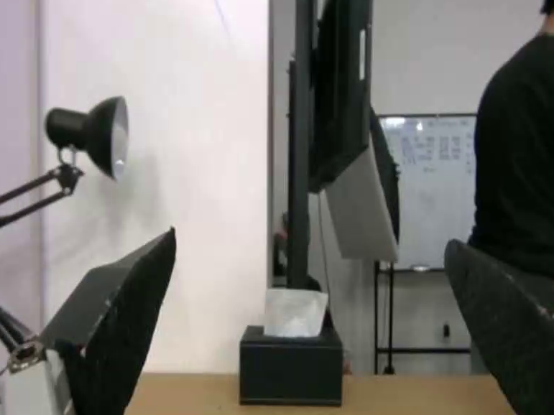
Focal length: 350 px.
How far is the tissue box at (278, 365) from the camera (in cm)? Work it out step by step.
Actual size ≈ 20.0 cm
Endpoints: (240, 365), (343, 367)
Apparent size = √((343 − 240)² + (367 − 365)²) = 103 px
Depth = focal length × actual size / apparent size = 350 × 20.0 / 103 = 68.0 cm
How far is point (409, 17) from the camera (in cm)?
287.0
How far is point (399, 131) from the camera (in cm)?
276.1
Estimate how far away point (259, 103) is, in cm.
83.6
